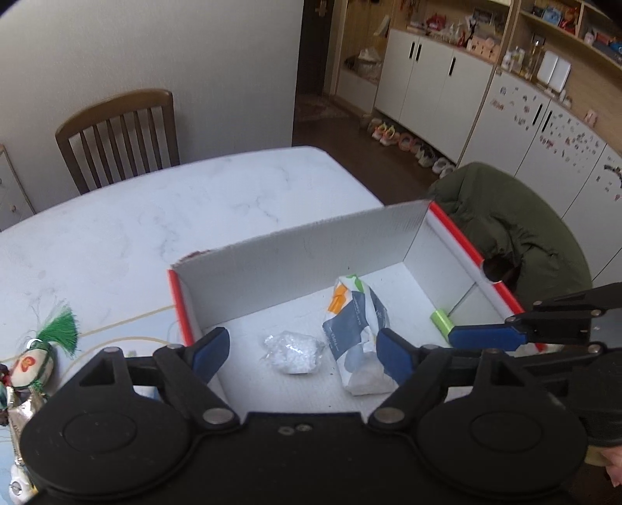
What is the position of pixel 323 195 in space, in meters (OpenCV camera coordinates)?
(0.029, -0.113, 0.459)

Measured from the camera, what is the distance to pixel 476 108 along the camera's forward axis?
1.428 metres

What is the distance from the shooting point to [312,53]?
234.1 cm

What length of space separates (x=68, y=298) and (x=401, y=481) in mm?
422

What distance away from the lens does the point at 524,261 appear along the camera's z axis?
528mm

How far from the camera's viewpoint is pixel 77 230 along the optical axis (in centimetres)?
36.6

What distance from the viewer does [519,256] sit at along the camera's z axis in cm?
55.1

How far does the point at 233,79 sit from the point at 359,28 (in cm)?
203.2

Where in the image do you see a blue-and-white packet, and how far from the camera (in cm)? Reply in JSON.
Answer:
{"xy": [353, 311], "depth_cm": 27.0}

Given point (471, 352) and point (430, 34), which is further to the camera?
point (430, 34)

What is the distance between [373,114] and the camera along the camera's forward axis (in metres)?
2.310

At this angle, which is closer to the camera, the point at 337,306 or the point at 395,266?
the point at 337,306

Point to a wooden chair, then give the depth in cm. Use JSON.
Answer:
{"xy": [124, 106], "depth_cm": 73.4}

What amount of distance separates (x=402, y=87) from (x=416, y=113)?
0.257 meters

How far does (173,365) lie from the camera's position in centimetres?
8.2

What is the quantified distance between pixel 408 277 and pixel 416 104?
207.2 cm

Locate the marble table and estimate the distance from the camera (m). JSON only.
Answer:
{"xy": [155, 214], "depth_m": 0.401}

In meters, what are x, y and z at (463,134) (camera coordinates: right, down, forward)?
(1.071, -0.890, 1.610)

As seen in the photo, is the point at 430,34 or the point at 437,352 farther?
the point at 430,34

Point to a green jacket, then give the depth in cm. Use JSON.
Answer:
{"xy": [505, 233], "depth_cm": 57.0}

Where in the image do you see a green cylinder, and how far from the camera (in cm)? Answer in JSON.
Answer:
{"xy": [441, 321], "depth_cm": 31.2}

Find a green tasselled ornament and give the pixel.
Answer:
(58, 326)

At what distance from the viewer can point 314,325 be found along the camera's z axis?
312 millimetres
